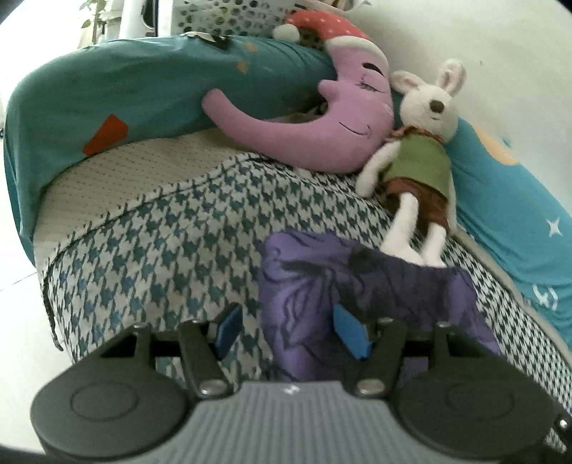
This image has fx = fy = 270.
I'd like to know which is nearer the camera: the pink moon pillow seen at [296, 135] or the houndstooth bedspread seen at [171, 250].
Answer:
The houndstooth bedspread is in front.
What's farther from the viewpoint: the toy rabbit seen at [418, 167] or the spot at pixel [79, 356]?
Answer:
The toy rabbit seen at [418, 167], by depth.
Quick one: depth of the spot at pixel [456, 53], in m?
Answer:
Roughly 0.382 m.
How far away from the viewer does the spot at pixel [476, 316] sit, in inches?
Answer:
It's 8.9 in away.
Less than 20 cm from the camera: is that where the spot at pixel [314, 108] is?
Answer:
no
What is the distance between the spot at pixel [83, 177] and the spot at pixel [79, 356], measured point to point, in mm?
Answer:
About 194 mm, straight-line.
